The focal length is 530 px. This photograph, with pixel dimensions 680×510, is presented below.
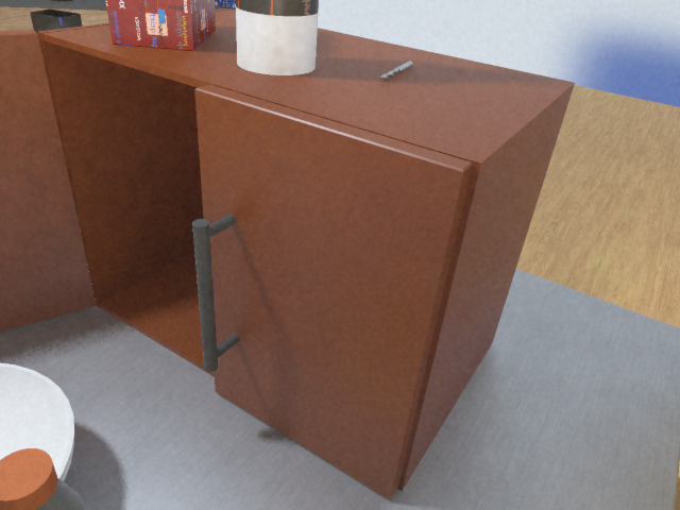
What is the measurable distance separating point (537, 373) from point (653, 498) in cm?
15.0

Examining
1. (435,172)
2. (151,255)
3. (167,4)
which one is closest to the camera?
(435,172)

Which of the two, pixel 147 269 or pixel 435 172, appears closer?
pixel 435 172

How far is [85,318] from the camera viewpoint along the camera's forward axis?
57.7 centimetres

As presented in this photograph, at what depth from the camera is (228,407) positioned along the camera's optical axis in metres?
0.49

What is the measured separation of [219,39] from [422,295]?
11.96 inches

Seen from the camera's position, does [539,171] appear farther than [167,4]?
Yes

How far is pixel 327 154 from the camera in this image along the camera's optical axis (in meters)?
0.31

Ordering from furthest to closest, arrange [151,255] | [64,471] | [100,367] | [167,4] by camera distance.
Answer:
[151,255], [100,367], [167,4], [64,471]

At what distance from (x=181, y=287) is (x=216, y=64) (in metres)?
0.30

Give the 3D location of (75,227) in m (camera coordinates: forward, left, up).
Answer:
(0.534, 0.265, 0.027)

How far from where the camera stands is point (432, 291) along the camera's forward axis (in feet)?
1.02

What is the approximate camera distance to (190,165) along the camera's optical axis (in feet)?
2.08

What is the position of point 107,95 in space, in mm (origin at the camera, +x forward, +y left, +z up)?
(507, 221, 152)

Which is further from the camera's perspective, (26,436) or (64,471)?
(26,436)

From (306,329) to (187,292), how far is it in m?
0.28

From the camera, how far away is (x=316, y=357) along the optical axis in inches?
15.64

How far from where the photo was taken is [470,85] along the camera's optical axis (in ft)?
1.34

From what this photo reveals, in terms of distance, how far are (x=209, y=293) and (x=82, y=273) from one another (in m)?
0.25

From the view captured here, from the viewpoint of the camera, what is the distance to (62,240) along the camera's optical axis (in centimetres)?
53.3

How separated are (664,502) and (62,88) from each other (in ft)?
2.05

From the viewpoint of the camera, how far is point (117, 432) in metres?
0.46

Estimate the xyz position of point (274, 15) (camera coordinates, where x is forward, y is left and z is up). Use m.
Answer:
(0.365, 0.045, 0.164)
